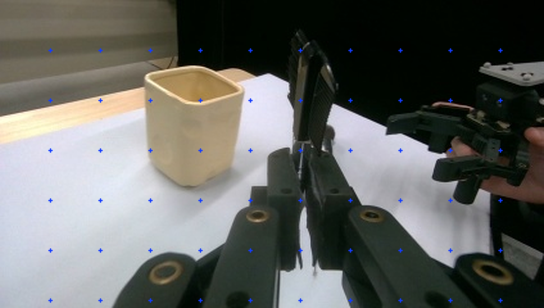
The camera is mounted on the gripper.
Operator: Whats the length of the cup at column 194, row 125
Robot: I'd say 5.4 in.
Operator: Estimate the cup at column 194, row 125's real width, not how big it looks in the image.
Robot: About 3.8 in, judging by the image.
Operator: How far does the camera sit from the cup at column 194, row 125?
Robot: Somewhere near 10.2 in.
